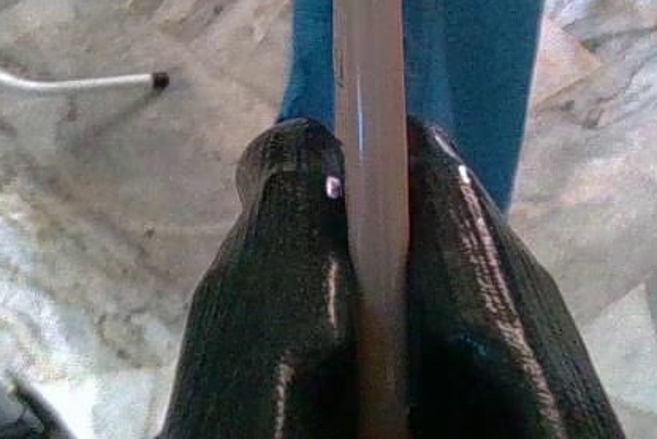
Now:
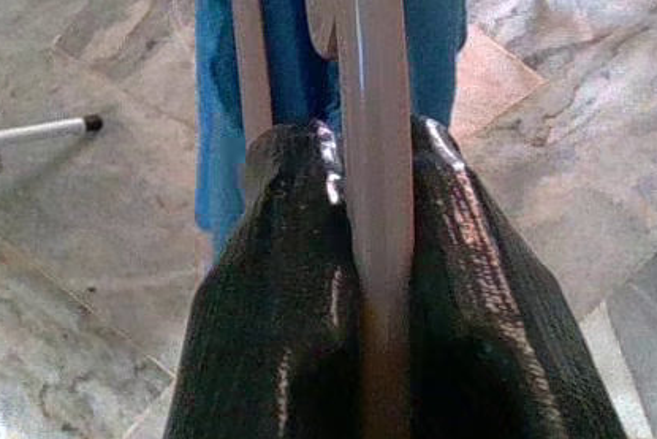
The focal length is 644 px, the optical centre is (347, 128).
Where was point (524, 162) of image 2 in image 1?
[574, 142]
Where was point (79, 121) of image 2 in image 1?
[148, 77]
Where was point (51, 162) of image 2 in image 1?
[120, 113]
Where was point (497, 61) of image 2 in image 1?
[555, 42]
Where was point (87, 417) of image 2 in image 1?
[140, 346]
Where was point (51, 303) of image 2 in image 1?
[113, 241]
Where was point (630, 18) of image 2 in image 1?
out of view
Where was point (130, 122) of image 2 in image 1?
[195, 81]
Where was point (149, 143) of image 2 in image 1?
[211, 101]
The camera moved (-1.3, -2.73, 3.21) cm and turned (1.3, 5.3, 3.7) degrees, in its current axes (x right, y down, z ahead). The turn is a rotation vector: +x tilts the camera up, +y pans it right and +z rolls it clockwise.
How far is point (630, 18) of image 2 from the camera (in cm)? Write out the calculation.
Match in image 1: out of view, so can't triangulate
Depth ~ 114.0 cm
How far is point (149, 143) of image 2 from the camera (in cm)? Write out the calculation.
Match in image 1: (211, 101)
Lens distortion: small
Without the rotation = (211, 101) rotated by (-1.3, -5.3, -3.7) degrees = (146, 126)
Shift in y = 126 - 143 = -17 px
Pixels from centre = 126 - 128 = -2 px
Depth = (focal length * move down - pixels from centre * move ahead) / shift = (644 * (-2.73) - (-2) * 3.21) / (-17) = (-1758.12 - (-6.42)) / (-17) = -1751.7 / (-17) = 103.0 cm
